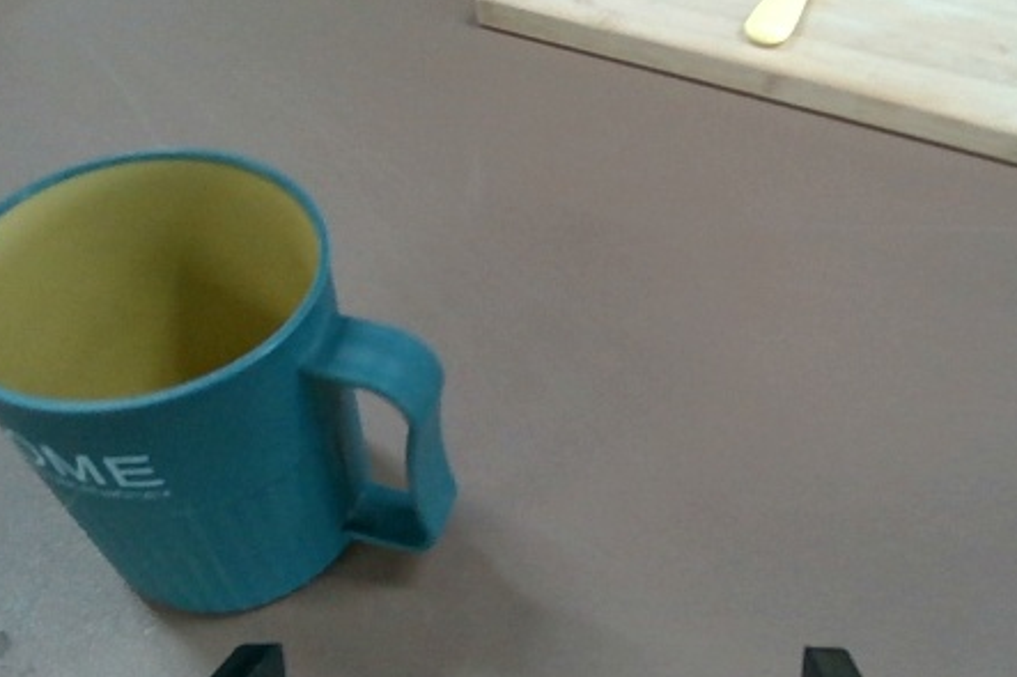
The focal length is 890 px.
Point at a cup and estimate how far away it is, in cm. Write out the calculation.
Position in the image: (136, 308)
Edges: (45, 180), (344, 550)
Size in pixels = √((344 - 45)² + (550 - 180)²) = 476 px
Real size ≈ 12.0 cm
Depth = focal length · real size / size in pixels = 890 · 12.0 / 476 = 22.4 cm
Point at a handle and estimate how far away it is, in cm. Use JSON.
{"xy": [366, 354], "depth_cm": 19.9}
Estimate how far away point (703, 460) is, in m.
0.29
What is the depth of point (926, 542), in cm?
27.2
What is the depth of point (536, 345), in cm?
31.5
